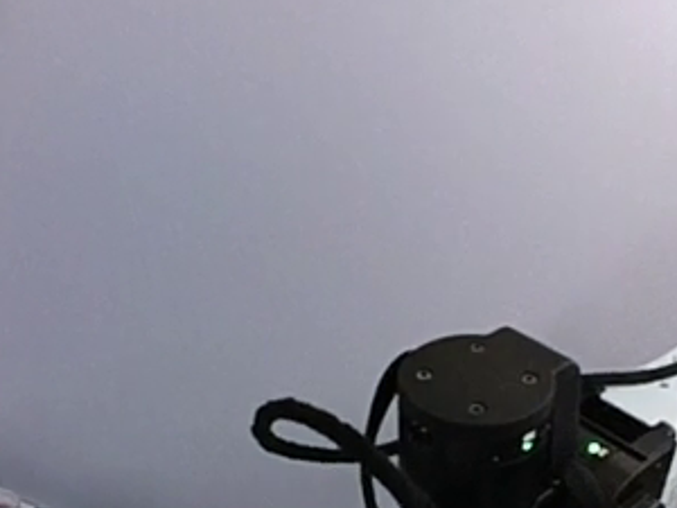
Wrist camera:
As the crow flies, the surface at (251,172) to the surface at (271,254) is eight centimetres.
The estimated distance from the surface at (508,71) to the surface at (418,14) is ten centimetres.
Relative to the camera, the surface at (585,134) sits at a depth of sixty-nine centimetres.
